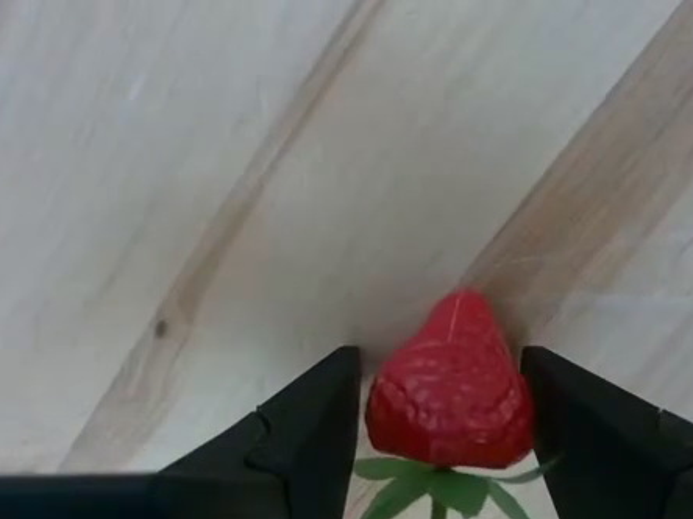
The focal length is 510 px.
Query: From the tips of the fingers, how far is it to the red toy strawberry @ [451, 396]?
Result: 21 mm, roughly.
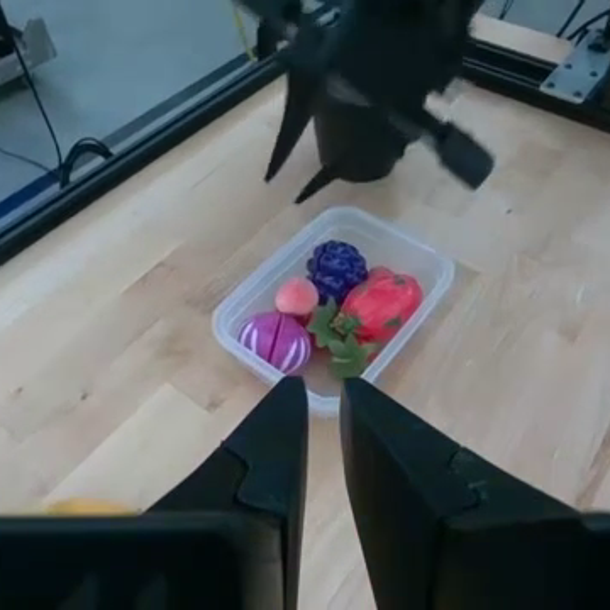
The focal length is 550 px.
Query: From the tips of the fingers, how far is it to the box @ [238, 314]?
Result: 304 mm, roughly.
